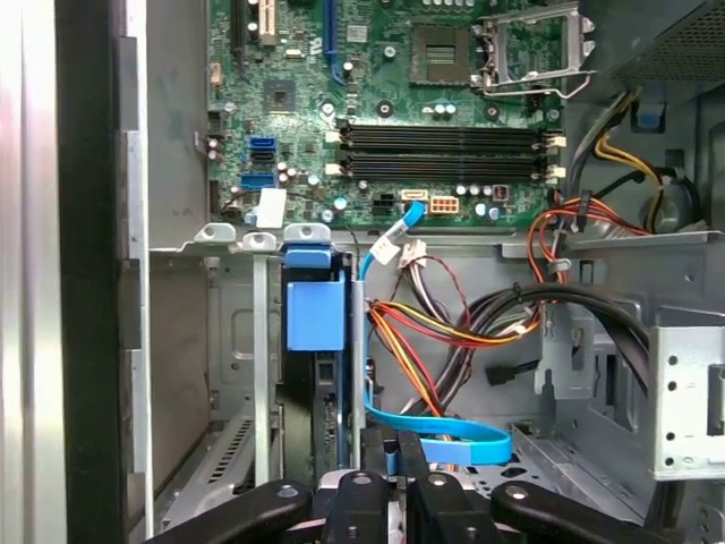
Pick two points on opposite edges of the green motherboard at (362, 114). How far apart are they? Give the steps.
Actual span ≈ 24.1 cm
Opposite edges: (210, 114), (559, 114)
Span in pixels = 559 - 210 = 349 px
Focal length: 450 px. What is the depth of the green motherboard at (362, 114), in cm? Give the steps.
Depth = focal length · actual span / span in pixels = 450 · 24.1 / 349 = 31.1 cm
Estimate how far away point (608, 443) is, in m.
0.263
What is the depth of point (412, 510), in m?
0.112
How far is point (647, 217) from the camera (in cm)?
29.8
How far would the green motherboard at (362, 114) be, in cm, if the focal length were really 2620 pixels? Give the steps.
Depth = focal length · actual span / span in pixels = 2620 · 24.1 / 349 = 180.9 cm
